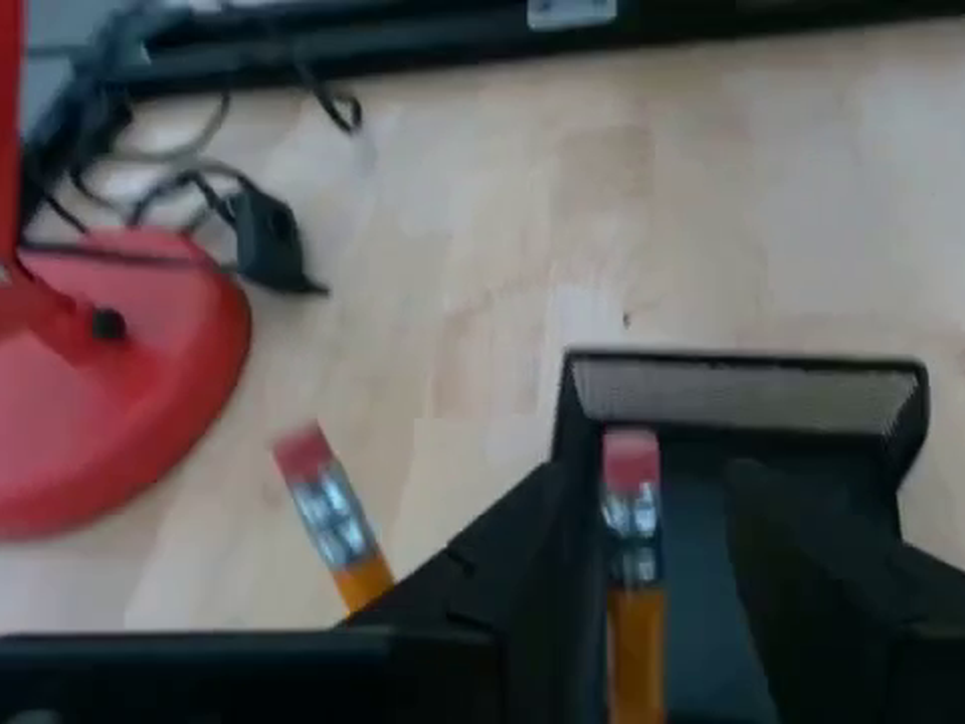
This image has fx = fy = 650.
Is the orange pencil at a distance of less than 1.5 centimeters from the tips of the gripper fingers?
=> no
